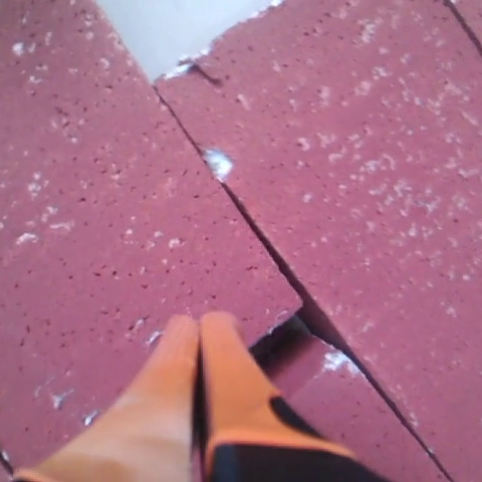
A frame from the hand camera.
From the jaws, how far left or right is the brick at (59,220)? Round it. Left by 2 inches.
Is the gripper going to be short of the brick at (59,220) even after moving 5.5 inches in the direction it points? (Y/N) N.
